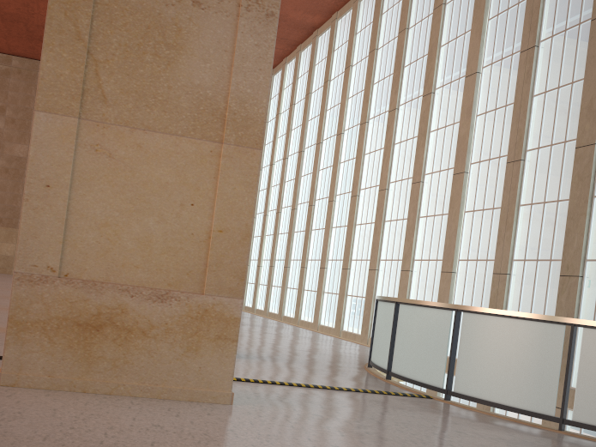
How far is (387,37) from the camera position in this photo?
3605 cm

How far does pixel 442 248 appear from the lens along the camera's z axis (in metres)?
27.7

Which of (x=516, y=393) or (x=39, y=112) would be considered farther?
(x=516, y=393)

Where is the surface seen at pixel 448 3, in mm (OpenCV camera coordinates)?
(5815, -8485, 30367)

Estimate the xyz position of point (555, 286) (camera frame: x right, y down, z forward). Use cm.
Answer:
(711, 177, 2126)

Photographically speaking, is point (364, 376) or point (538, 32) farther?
point (538, 32)

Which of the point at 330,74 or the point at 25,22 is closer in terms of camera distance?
the point at 330,74

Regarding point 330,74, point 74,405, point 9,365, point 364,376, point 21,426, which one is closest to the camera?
point 21,426

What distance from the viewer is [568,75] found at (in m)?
22.3

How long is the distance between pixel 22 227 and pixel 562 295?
50.8 feet

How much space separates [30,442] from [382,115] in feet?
98.5

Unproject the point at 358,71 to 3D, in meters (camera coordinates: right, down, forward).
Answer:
(3.04, -7.59, 39.00)

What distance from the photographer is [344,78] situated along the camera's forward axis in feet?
133

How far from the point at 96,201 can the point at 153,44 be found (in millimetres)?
2222

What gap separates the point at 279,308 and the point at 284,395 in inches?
1341

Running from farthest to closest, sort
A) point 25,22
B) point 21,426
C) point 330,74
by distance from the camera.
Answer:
point 25,22
point 330,74
point 21,426

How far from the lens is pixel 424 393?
47.0 feet

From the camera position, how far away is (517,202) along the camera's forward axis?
2352 centimetres

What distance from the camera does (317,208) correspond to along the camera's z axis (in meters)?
42.0

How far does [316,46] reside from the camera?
46496 millimetres

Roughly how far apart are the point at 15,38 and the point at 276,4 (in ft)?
166

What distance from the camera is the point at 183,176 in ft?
33.5

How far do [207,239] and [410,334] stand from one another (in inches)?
251
